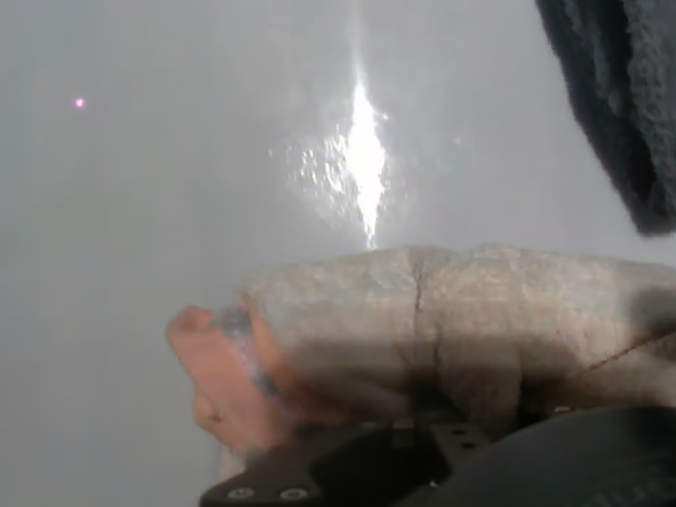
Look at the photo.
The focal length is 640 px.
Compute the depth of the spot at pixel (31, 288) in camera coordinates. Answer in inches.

9.4 inches, roughly.

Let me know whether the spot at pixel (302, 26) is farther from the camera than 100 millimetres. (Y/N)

Y.

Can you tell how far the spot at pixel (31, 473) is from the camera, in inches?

Somewhere near 9.4 inches.

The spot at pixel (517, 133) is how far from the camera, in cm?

23.8 centimetres.

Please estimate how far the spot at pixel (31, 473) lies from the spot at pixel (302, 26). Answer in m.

Looks like 0.193 metres.

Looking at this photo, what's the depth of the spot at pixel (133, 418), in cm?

It's roughly 23.9 centimetres from the lens.

